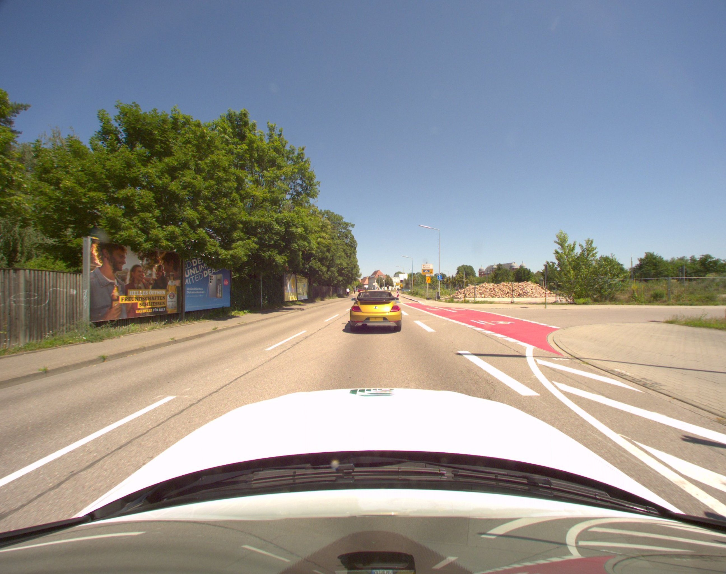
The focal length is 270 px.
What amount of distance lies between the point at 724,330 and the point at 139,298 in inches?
811

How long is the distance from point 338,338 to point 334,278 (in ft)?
101

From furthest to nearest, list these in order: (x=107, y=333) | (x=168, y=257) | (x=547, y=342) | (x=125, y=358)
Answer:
(x=168, y=257)
(x=107, y=333)
(x=547, y=342)
(x=125, y=358)

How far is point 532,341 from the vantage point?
7774 mm

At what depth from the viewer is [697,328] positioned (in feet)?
31.9

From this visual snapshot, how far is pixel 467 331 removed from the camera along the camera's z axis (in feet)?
31.1

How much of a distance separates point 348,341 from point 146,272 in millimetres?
8408

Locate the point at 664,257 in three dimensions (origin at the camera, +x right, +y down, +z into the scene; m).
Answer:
(77.78, -7.22, 71.35)

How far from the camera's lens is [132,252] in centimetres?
959

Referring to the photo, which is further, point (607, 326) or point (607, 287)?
point (607, 287)

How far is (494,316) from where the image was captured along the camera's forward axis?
14.4 m

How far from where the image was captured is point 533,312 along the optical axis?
54.0 ft

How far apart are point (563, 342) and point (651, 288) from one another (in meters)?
23.9

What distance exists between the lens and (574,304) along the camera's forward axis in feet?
74.8

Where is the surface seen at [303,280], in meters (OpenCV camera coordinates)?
(-7.13, -0.58, 29.80)

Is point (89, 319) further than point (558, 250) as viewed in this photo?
No

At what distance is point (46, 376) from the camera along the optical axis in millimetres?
5126

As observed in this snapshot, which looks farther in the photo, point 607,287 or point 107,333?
point 607,287

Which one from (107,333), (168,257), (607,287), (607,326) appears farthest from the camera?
(607,287)

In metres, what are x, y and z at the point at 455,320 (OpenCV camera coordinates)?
(4.21, 1.65, 13.13)

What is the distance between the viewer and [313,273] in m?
26.8

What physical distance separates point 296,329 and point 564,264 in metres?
24.1

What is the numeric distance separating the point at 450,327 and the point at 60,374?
35.0 ft
